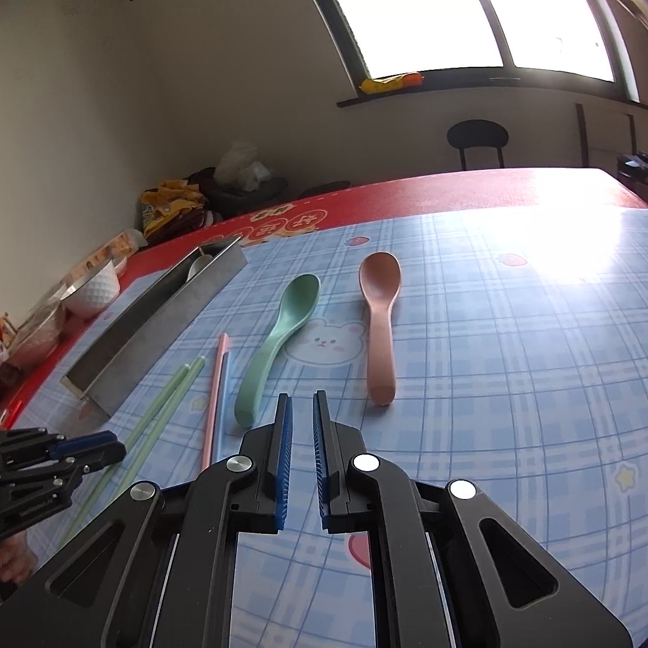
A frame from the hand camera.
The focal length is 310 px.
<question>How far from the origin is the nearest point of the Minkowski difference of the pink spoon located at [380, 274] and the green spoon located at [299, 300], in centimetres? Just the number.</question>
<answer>3.6</answer>
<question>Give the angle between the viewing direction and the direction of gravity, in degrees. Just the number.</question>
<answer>54</answer>
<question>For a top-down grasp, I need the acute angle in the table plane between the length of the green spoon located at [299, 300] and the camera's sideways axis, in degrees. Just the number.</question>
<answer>71</answer>
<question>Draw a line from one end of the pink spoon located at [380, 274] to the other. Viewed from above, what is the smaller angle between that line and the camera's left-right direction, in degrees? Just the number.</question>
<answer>78</answer>
